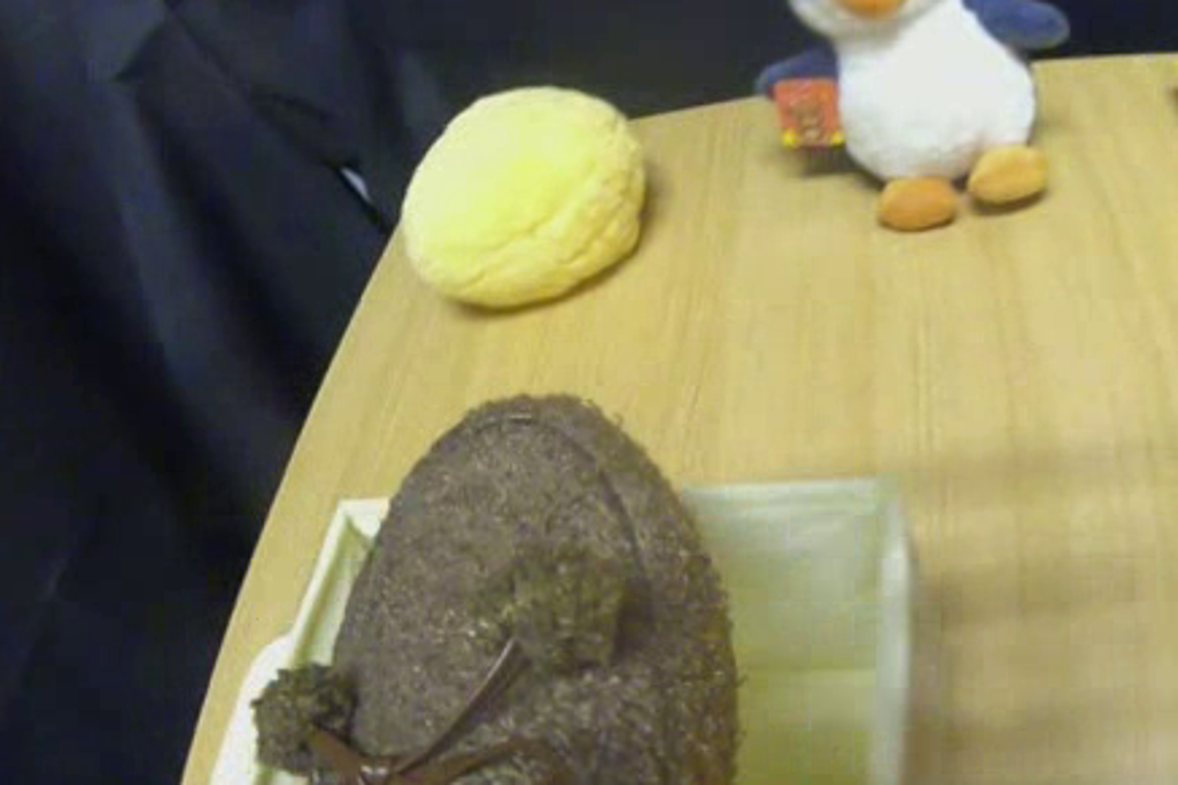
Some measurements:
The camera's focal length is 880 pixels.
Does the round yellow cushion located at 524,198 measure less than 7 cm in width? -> No.
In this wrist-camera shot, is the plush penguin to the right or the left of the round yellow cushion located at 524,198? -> Right.
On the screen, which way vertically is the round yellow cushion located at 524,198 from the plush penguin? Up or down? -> Down.
